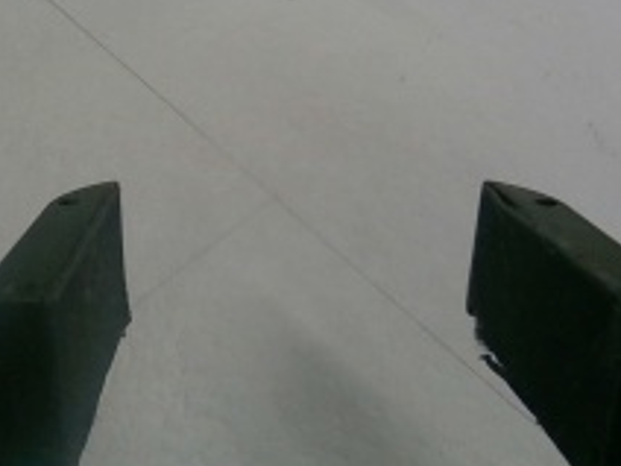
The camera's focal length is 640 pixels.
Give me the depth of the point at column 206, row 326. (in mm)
153 millimetres
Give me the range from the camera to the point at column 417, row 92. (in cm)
19.9 centimetres
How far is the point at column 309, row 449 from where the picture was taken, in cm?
14.1 centimetres
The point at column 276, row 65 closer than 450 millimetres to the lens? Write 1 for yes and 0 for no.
1
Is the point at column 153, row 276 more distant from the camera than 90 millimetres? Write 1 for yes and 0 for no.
1
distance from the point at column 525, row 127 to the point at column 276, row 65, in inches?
3.1 inches
